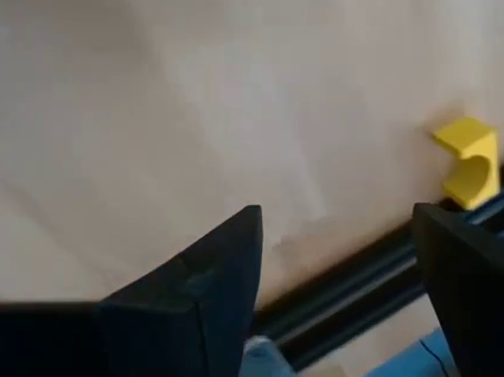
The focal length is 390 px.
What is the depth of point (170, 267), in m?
0.070
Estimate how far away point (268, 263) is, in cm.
27.8
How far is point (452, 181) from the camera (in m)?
0.313
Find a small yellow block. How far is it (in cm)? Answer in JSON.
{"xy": [467, 138], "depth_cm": 27.3}
